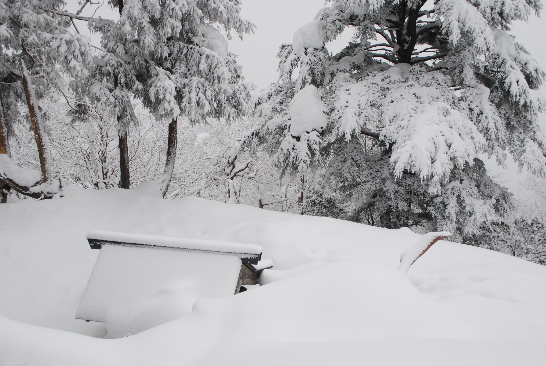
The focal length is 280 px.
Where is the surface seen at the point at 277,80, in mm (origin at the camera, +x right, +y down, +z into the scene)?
(148, -3280, 8914)

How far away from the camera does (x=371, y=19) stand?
25.0ft

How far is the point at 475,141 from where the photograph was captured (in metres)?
6.39

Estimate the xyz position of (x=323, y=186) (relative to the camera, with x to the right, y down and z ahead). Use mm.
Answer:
(2042, 138, 11094)

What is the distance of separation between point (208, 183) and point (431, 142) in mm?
11358

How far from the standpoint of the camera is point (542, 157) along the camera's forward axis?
678 cm

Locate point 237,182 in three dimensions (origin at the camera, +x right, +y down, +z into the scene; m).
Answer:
(-2.22, -0.01, 17.28)

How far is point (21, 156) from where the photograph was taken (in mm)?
11391

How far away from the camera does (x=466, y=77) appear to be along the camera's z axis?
22.7 feet

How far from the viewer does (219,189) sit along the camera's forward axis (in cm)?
1574

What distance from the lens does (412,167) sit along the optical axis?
5969 mm

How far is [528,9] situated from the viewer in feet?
22.3

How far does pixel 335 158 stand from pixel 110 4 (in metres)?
7.20

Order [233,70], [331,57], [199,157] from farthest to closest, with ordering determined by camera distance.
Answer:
[199,157]
[331,57]
[233,70]

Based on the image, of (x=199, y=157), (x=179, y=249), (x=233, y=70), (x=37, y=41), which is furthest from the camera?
(x=199, y=157)

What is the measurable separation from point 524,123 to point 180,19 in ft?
30.6

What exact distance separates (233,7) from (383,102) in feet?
15.1

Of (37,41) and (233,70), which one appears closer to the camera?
(37,41)

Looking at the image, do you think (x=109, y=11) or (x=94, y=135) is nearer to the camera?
(x=109, y=11)

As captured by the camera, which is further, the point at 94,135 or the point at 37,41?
the point at 94,135

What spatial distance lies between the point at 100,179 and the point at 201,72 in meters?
6.30

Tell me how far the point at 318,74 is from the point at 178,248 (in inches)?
291

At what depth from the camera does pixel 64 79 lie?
816cm
